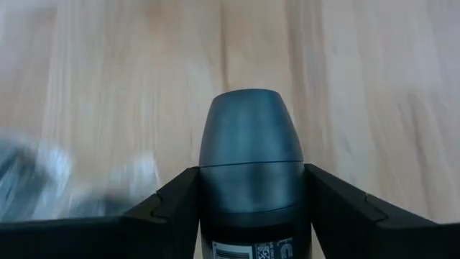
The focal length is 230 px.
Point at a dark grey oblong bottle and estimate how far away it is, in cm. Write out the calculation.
Pixel: (250, 165)
Endpoints: (201, 175), (303, 173)
Span in the image = sqrt((303 - 201)**2 + (175 - 173)**2) = 102 px
Physical span ~ 3.9 cm
Distance = focal length * physical span / span in the image = 230 * 3.9 / 102 = 8.8 cm
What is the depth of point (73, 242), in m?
0.036
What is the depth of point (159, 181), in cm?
14.9
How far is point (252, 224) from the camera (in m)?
0.077
